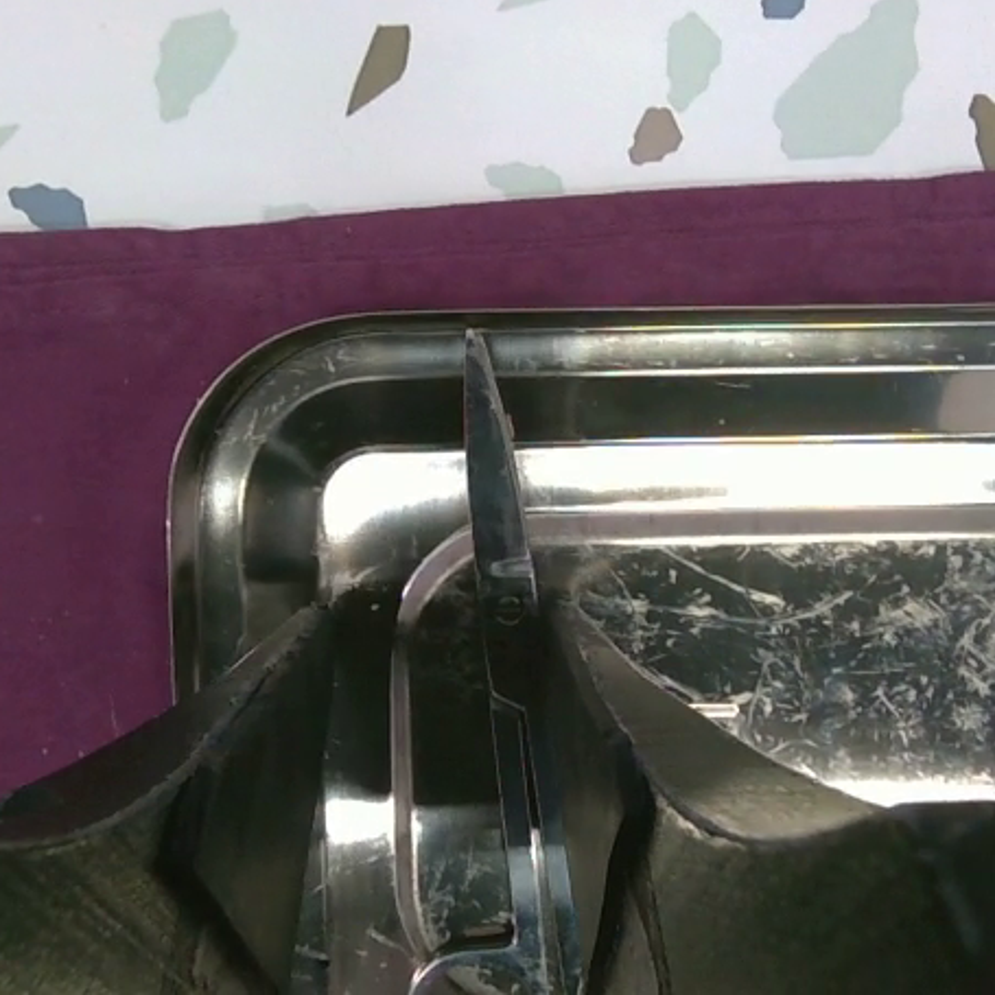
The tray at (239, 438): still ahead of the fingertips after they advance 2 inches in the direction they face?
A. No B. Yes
A.
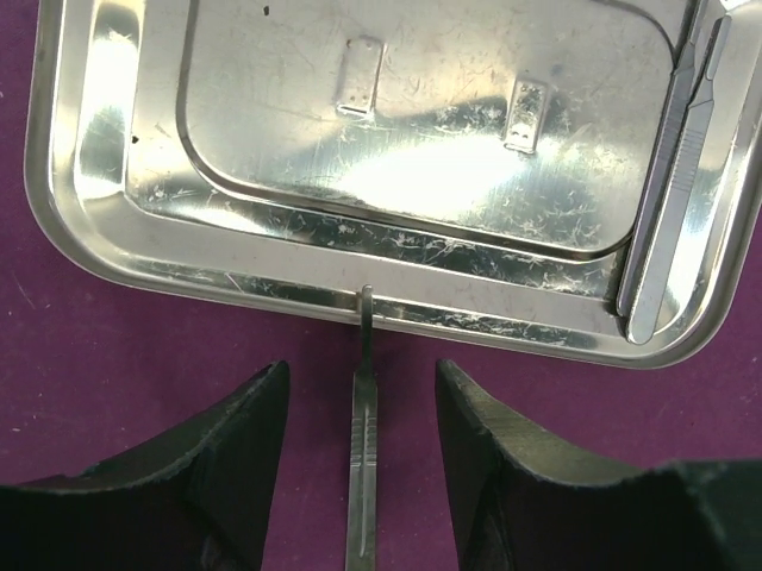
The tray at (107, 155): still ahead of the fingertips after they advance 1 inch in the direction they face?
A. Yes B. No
A.
